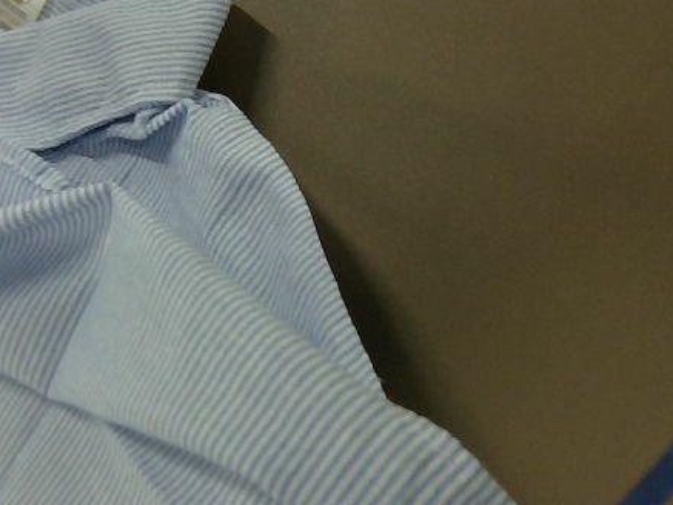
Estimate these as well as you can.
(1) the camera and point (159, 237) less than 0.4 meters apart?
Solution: Yes
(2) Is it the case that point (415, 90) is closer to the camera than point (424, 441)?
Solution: No
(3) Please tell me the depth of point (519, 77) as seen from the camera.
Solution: 0.237 meters
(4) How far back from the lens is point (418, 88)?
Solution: 0.243 meters
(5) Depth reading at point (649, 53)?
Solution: 0.231 meters
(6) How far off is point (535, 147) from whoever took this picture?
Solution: 0.236 meters
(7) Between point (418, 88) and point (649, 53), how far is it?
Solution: 0.074 meters
